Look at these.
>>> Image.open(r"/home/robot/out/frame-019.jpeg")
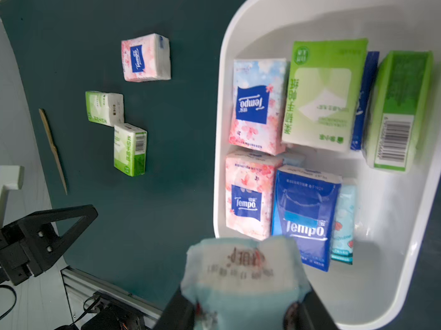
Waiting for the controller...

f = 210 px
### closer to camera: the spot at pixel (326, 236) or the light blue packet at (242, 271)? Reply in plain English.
Going with the light blue packet at (242, 271).

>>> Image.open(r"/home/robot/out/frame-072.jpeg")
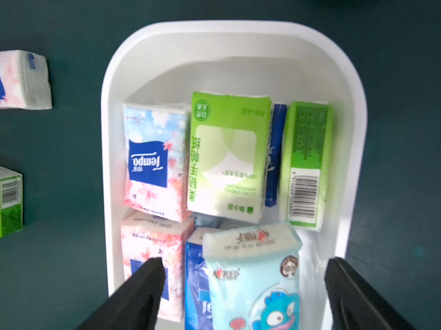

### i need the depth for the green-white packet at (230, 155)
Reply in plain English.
Depth: 14cm.

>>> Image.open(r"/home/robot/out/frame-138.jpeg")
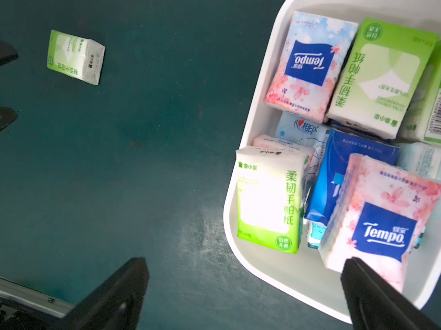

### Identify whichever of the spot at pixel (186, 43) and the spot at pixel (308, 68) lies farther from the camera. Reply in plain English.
The spot at pixel (186, 43) sits farther back.

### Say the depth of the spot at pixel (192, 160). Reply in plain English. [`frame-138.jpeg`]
I'd estimate 28cm.

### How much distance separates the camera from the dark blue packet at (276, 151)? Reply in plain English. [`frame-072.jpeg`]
That's 14cm.

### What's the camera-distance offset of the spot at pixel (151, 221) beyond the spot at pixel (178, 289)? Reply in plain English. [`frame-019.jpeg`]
About 32cm further away.

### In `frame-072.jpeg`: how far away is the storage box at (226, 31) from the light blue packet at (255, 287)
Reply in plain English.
Looks like 14cm.

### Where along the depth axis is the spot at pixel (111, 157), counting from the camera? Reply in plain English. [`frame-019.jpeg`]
Estimated at 44cm.

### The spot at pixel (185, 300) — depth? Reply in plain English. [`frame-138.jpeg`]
The spot at pixel (185, 300) sits about 30cm away.

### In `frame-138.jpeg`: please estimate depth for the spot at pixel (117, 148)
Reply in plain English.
32cm or so.

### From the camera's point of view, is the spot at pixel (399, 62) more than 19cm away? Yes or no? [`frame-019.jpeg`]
no

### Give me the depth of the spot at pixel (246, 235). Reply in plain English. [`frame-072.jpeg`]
It's roughly 13cm from the lens.

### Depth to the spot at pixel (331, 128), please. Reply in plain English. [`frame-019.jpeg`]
Looks like 15cm.

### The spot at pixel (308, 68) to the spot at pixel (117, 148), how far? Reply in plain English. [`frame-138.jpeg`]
~28cm

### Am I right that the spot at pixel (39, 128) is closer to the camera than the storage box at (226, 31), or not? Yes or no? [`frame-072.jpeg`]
no

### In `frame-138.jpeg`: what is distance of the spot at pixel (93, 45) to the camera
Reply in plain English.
It's 30cm away.

